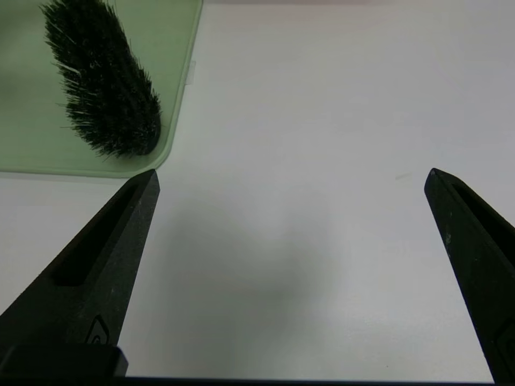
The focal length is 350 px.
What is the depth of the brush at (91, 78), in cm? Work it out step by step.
Real span ≈ 5.9 cm
Edge pixels: (63, 87), (139, 65)
Span in pixels = sqrt((139 - 63)^2 + (87 - 65)^2) = 79 px
Distance from the camera = focal length * real span / span in pixels = 350 * 5.9 / 79 = 26.1 cm
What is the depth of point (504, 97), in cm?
32.1
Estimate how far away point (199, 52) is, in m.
0.36
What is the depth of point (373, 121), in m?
0.32
